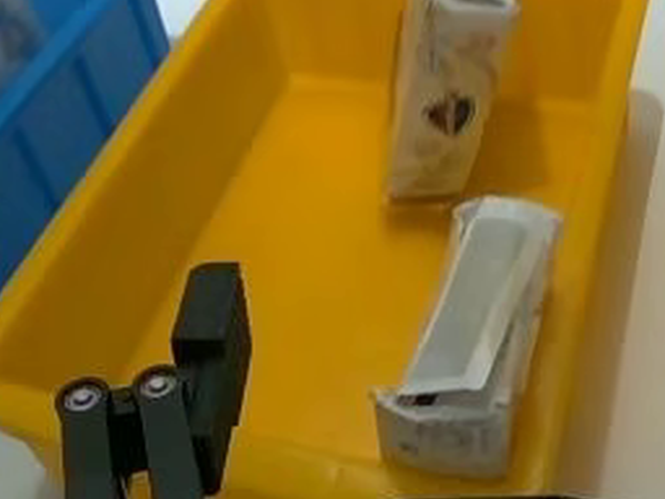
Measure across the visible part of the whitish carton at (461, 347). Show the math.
Real size ≈ 7.4 cm
Endpoints: (432, 471), (499, 196)
Apparent size = √((499 − 432)² + (471 − 196)²) = 283 px
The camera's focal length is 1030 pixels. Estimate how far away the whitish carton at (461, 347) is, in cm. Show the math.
Distance = focal length × real size ÷ apparent size = 1030 × 7.4 ÷ 283 = 26.9 cm
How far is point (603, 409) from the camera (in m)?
0.35
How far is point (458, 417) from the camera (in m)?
0.24
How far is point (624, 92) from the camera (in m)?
0.36
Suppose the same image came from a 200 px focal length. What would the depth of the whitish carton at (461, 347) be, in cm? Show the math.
Distance = focal length × real size ÷ apparent size = 200 × 7.4 ÷ 283 = 5.2 cm
